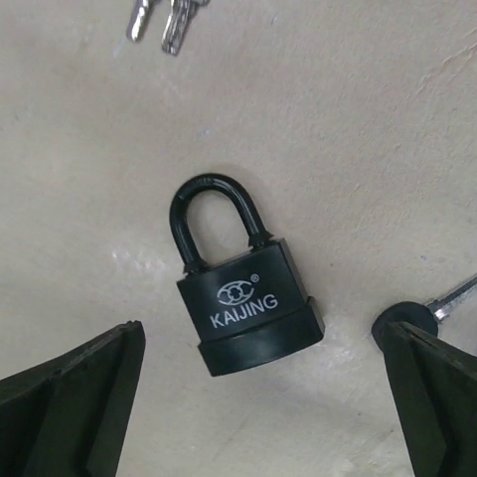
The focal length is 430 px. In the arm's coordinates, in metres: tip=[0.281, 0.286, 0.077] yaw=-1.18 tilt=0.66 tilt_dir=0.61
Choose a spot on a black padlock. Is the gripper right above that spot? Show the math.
Black padlock: pixel (250, 305)
Spot straight below the gripper: (279, 289)
Error right in the image ≈ -0.012 m
Error up in the image ≈ -0.008 m
Image right, in the arm's axes = (cos(yaw), sin(yaw)) = (cos(-1.18), sin(-1.18)) = (0.381, -0.925)
Image up, in the arm's axes = (-sin(yaw), cos(yaw)) = (0.925, 0.381)
Move = error right * image right + error up * image up = -0.012 * (0.381, -0.925) + (-0.008) * (0.925, 0.381) = (-0.012, 0.008) m
Goal = tip + move = (0.281, 0.286) + (-0.012, 0.008) = (0.269, 0.294) m
Length of the move = sqrt((-0.012)^2 + 0.008^2) = 0.014 m
Lined up (within 0.02 m)? 0.014 < 0.02, so yes
